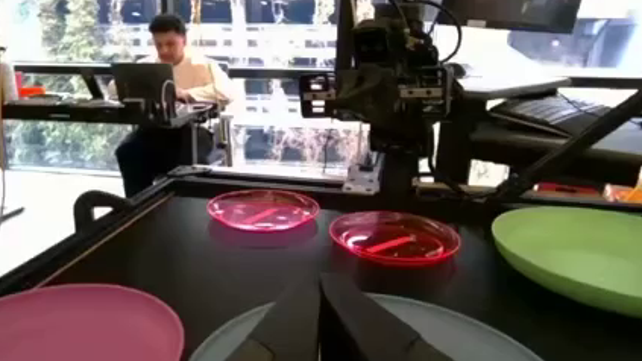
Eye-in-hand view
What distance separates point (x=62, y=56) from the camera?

2.96 m.

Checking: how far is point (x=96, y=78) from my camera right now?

2.26 m.

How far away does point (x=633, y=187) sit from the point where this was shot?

0.91 m.

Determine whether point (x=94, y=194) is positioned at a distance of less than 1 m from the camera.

Yes.

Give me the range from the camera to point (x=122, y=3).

2.86 m.

